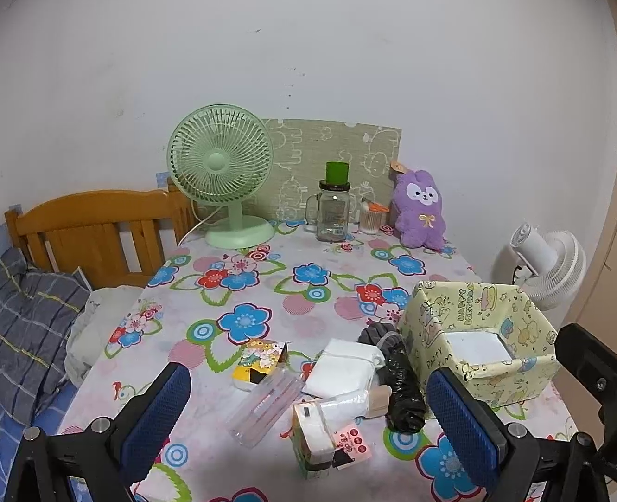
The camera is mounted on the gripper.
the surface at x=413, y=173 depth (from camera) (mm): 730
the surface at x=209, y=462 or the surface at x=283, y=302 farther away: surface at x=283, y=302
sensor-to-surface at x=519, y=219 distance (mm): 803
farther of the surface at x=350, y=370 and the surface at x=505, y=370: surface at x=350, y=370
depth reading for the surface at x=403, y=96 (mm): 656
